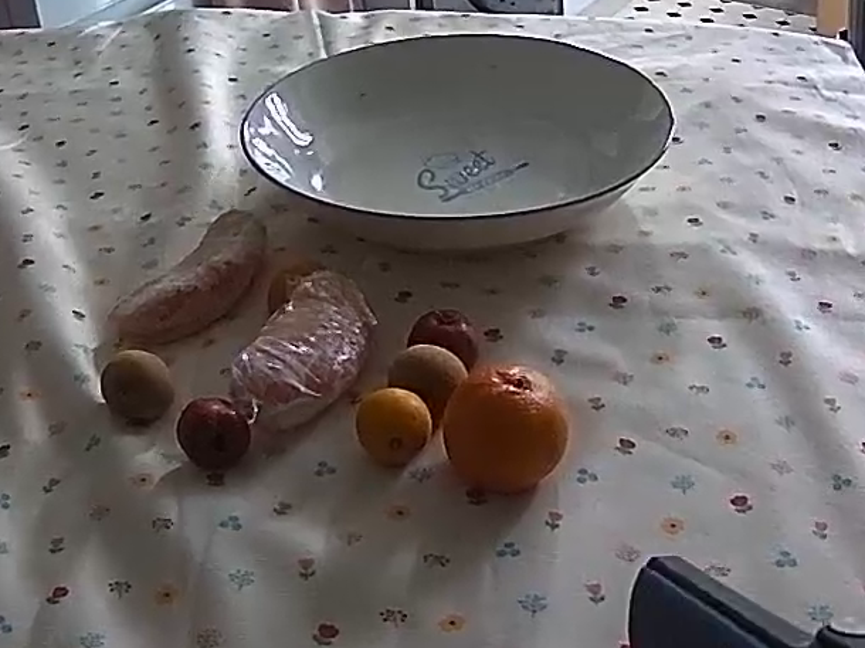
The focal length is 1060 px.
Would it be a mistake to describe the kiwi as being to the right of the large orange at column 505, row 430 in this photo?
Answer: yes
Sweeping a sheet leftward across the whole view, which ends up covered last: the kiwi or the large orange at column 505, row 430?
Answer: the kiwi
